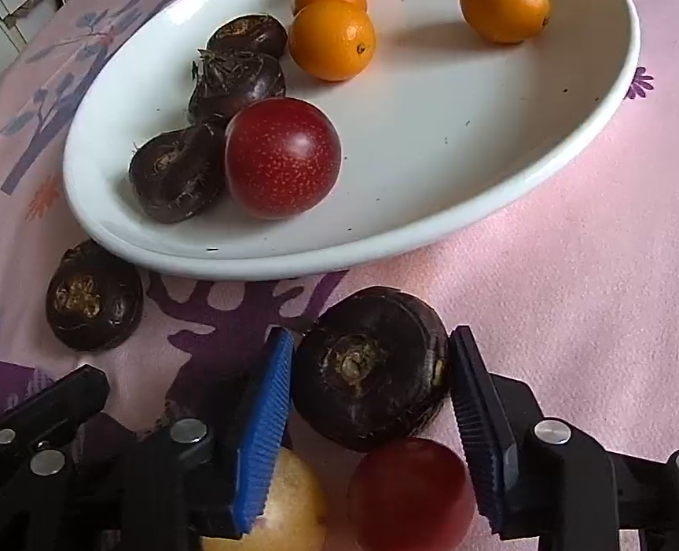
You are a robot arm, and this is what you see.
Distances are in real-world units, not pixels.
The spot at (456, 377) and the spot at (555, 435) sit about 3.3 centimetres from each other.
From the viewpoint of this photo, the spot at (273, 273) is 11.7 centimetres away.
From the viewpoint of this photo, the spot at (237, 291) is 16.3 centimetres away.
